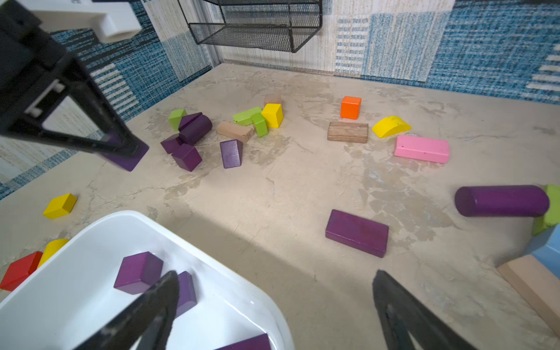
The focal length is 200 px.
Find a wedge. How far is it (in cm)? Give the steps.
Position in the image: (231, 153)
Endpoints: (221, 155), (242, 152)
Apparent size = sqrt((242 - 221)^2 + (155 - 152)^2) = 21 px
Actual size ≈ 3.4 cm
Depth = focal length * actual size / apparent size = 200 * 3.4 / 21 = 32.4 cm
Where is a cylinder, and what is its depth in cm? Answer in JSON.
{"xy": [501, 200], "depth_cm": 19.1}
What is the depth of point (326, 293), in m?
0.19
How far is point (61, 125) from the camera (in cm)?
46.3
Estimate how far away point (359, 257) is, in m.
0.20
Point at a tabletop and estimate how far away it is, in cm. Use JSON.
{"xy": [303, 188], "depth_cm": 27.3}
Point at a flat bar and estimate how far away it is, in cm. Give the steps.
Position in the image: (356, 232)
Endpoints: (353, 247), (363, 218)
Apparent size = sqrt((363 - 353)^2 + (247 - 218)^2) = 31 px
Actual size ≈ 3.1 cm
Depth = focal length * actual size / apparent size = 200 * 3.1 / 31 = 20.0 cm
